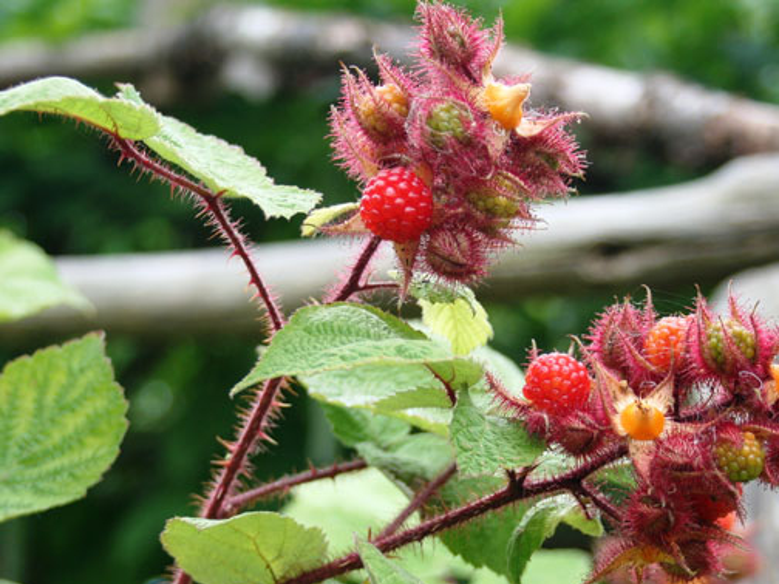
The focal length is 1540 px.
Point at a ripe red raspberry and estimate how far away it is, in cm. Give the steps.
Position in the image: (396, 206)
Edges: (382, 170), (411, 240)
Size in the image = √((411 − 382)² + (240 − 170)²) = 76 px
Physical size ≈ 1.3 cm
Distance = focal length × physical size / size in the image = 1540 × 1.3 / 76 = 26.3 cm
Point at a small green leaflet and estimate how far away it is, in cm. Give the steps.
Position in the image: (363, 359)
Edges: (268, 346), (478, 377)
Size in the image = √((478 − 268)² + (377 − 346)²) = 212 px
Physical size ≈ 3.5 cm
Distance = focal length × physical size / size in the image = 1540 × 3.5 / 212 = 25.4 cm
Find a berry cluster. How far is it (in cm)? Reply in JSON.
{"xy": [683, 424], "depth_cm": 25.4}
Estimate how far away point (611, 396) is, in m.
0.259
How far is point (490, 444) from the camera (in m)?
0.250
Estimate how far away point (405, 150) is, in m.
0.266
